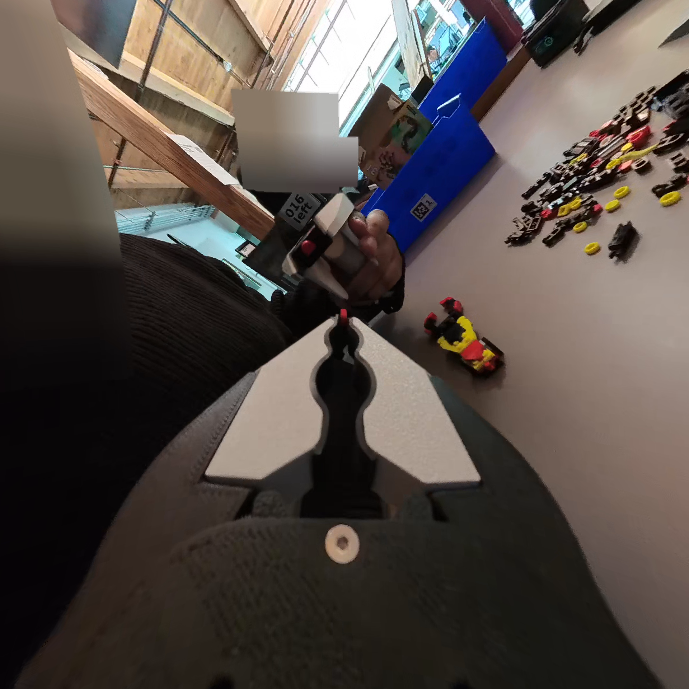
- If I'm looking through this camera, how far away is the surface at (341, 513), in centimetres? Number only.
= 19.9
- Distance from camera to the surface at (233, 499): does it exceed 3 centimeters?
= yes
- The surface at (156, 479) is how far from the surface at (233, 499), in centimetres? Number only.
= 1.9
- Please report the distance between the lens and the surface at (156, 479). Give it in centimetres. Number only.
= 6.4
- The surface at (209, 366) — depth, in centimetres? Number only.
= 24.1
